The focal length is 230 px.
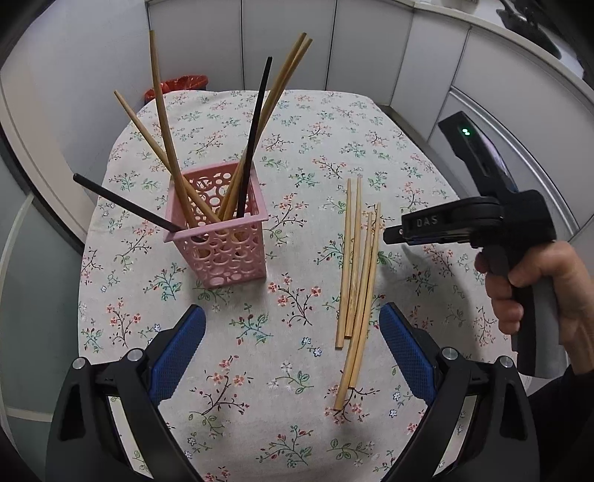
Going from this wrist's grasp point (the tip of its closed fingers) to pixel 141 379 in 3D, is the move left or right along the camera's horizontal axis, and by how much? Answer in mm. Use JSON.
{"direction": "left", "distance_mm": 52}

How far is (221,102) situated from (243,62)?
554 millimetres

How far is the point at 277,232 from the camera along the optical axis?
267 mm

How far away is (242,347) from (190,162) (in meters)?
0.289

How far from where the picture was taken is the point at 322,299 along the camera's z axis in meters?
0.225

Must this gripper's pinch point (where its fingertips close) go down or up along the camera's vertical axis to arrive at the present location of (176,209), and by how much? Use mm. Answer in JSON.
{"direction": "up", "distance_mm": 63}

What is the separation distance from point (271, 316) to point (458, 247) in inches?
10.66

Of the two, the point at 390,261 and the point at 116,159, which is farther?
the point at 116,159

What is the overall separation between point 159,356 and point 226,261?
0.125 metres

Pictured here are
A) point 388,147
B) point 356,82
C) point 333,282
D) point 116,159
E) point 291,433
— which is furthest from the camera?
point 356,82

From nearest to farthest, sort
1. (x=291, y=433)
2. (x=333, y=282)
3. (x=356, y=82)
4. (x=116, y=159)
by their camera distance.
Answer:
(x=291, y=433) → (x=333, y=282) → (x=116, y=159) → (x=356, y=82)

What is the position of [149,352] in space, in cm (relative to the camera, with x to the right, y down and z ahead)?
(-5.7, 4.2, 7.0)

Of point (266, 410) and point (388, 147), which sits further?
point (388, 147)

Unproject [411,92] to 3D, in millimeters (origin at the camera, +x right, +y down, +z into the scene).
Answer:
(583, -752, 831)

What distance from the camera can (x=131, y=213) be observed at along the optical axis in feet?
0.880

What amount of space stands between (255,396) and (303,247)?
0.540 ft

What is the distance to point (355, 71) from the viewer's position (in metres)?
0.849

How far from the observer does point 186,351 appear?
8.8cm

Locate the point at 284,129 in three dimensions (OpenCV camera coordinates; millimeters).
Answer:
(-15, -214, 385)

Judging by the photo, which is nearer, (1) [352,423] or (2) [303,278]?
(1) [352,423]

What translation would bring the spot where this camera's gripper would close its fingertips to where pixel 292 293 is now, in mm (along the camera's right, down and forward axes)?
(0, 14, 97)

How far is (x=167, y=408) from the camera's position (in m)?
0.150

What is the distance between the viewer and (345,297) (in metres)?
0.222

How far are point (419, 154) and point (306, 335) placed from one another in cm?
40.1

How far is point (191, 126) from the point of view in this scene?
38.5cm

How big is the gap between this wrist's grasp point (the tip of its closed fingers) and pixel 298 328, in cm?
8.9

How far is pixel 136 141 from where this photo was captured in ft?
1.097
